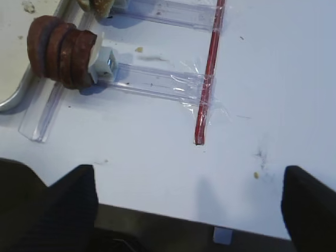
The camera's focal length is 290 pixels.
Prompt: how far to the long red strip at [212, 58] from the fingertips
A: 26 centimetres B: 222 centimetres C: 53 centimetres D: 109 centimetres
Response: A

